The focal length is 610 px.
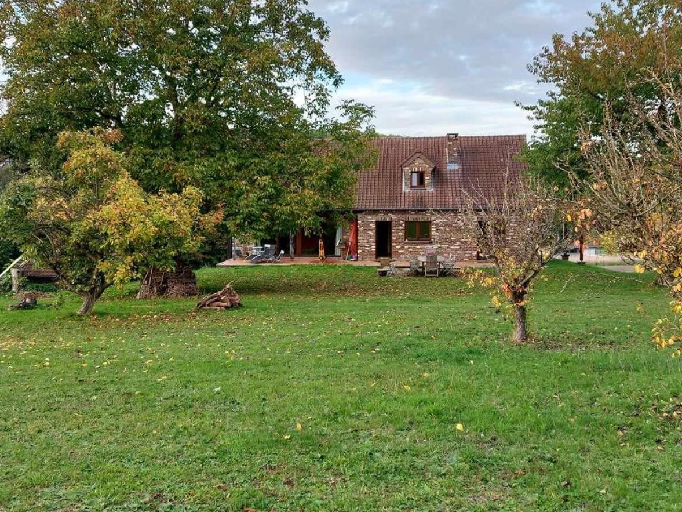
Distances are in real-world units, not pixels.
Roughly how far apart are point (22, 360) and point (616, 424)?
881 centimetres

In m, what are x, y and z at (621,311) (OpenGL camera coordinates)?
(6.75, -1.32, -15.19)

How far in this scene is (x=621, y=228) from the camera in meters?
6.97

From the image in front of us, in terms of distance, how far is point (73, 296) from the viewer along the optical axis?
20.7 m

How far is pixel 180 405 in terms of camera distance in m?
7.26

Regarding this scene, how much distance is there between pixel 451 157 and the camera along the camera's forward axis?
3278 centimetres

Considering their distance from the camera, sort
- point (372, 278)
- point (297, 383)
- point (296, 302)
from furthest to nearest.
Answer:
point (372, 278) → point (296, 302) → point (297, 383)

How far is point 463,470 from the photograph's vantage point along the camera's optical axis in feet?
17.8

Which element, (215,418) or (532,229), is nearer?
(215,418)

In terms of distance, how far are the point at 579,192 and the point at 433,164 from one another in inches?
935

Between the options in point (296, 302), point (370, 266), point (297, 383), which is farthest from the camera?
point (370, 266)

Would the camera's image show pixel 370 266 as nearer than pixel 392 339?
No

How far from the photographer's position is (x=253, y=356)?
9.86 metres

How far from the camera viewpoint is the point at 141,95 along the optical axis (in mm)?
19466

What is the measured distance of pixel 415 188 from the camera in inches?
1260

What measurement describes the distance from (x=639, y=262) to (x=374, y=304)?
35.7 feet

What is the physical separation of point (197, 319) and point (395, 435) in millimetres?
9479

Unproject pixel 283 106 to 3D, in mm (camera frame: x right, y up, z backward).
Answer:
(-1938, 4976, -20049)

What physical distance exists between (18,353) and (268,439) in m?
6.66

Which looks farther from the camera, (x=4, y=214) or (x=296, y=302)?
(x=296, y=302)

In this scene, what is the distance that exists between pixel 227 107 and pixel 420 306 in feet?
29.3

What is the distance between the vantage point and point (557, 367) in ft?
29.4

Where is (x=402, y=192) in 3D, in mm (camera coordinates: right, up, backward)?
(3197, 3329, -32021)
